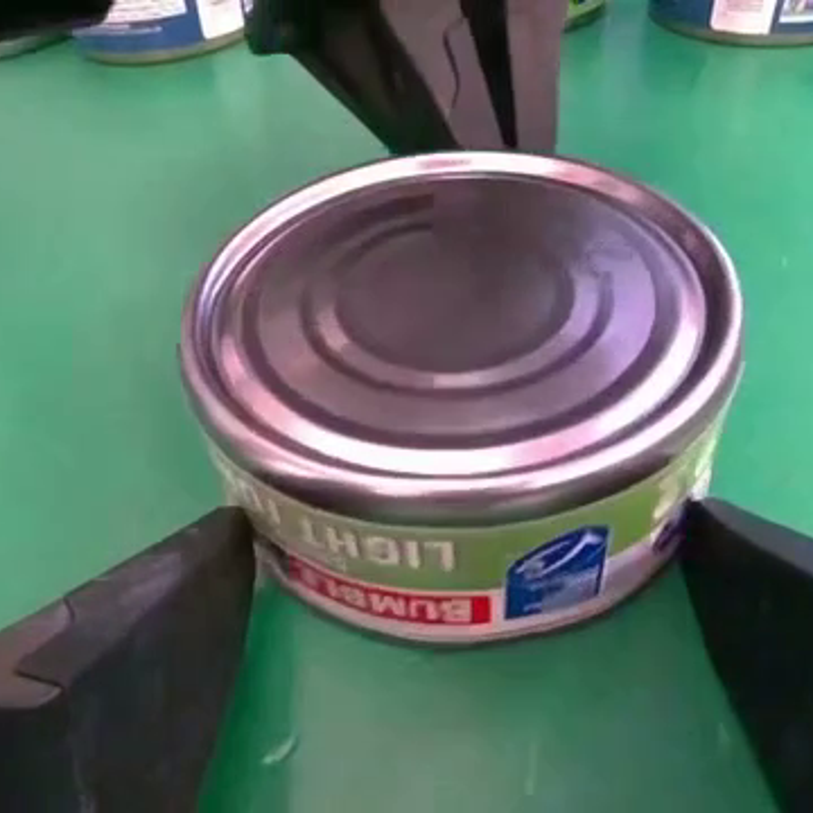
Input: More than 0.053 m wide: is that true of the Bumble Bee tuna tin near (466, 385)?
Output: Yes
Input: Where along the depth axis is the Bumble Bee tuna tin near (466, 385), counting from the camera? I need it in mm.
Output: The Bumble Bee tuna tin near (466, 385) sits about 94 mm away.
